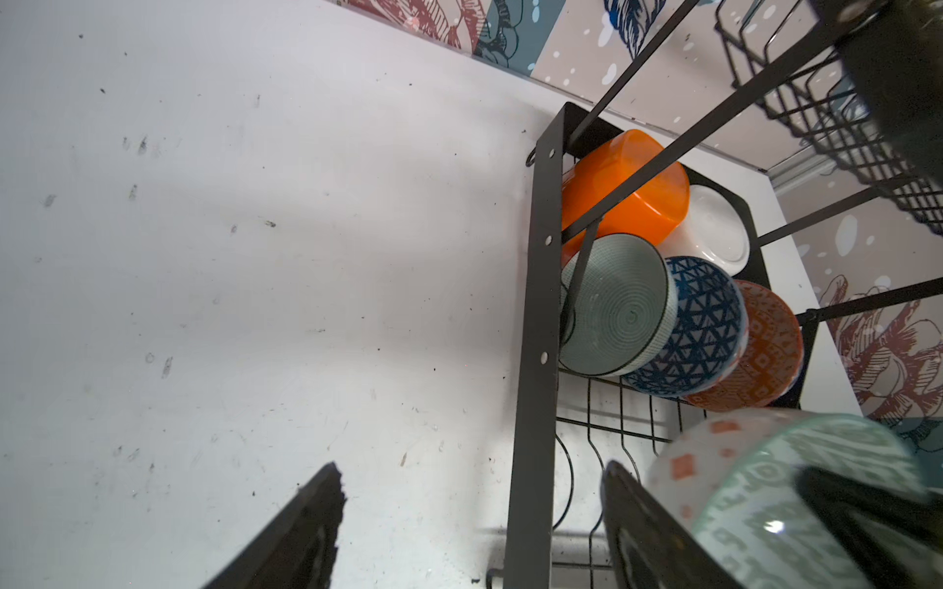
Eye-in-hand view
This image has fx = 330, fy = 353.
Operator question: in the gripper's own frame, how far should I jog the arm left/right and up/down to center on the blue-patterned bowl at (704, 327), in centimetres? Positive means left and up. -18.6, -5.4
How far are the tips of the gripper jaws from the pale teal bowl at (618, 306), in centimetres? 21.0
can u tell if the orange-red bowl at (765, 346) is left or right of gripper right
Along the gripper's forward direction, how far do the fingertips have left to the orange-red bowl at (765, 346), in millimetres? 170
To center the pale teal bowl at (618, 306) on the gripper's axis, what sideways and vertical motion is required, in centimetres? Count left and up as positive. -12.1, -4.3
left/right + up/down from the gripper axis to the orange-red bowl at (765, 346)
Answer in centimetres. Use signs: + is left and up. -25.9, -8.4
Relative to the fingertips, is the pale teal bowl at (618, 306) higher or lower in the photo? higher
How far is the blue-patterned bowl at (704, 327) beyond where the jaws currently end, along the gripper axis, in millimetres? 155
